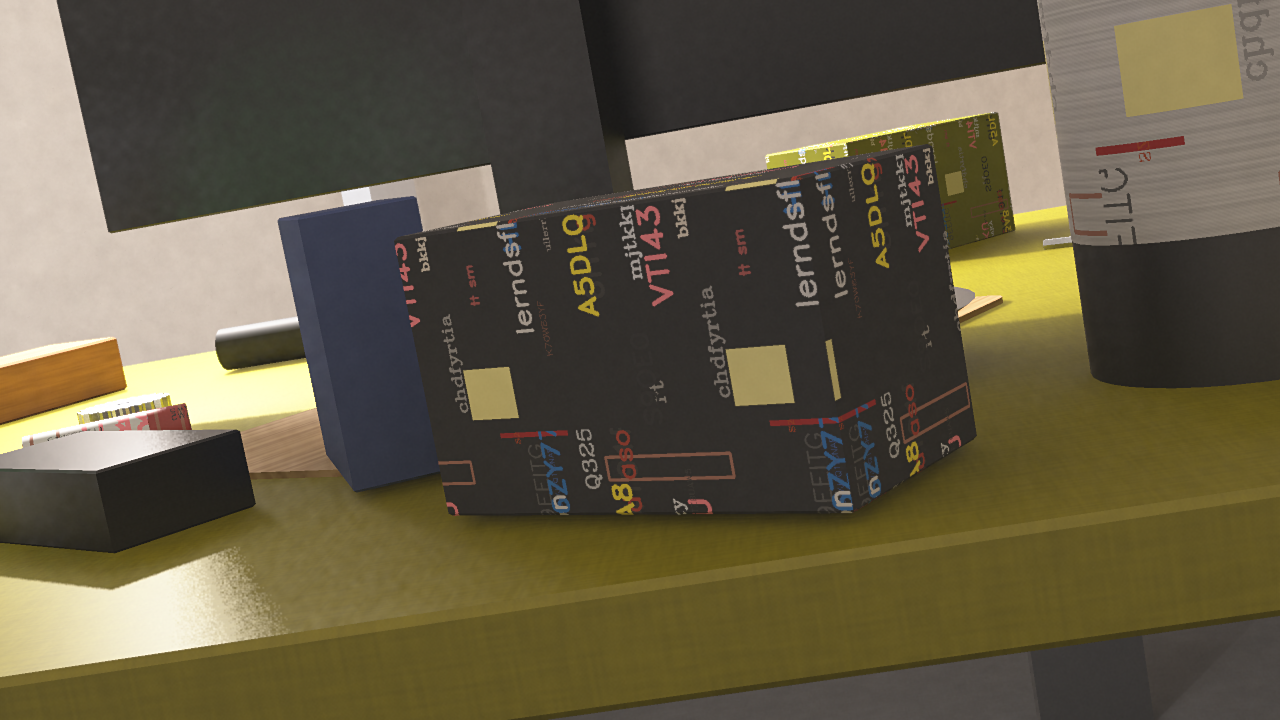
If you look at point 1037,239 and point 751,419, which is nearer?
point 751,419

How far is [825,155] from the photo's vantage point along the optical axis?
86.9cm

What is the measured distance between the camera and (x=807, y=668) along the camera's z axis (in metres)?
0.342

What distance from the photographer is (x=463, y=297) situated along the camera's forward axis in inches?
16.19

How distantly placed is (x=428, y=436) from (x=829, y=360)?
0.177 m

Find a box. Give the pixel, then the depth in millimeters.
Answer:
(695,344), 373 millimeters

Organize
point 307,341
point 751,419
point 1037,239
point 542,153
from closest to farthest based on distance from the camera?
point 751,419
point 307,341
point 542,153
point 1037,239

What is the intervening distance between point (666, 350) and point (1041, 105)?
5.462 meters

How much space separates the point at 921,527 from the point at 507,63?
412 millimetres

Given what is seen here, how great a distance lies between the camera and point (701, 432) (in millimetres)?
377

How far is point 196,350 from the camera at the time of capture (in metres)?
4.051

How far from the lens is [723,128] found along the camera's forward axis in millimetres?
4886

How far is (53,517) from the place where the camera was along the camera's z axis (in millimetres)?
496

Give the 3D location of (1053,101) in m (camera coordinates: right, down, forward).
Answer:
(0.118, -0.074, 0.463)

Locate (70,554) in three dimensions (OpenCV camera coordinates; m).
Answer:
(-0.171, 0.058, 0.487)

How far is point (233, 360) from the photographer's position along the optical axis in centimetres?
94.3

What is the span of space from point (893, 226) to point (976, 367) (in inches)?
6.13

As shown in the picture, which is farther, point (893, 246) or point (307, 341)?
point (307, 341)
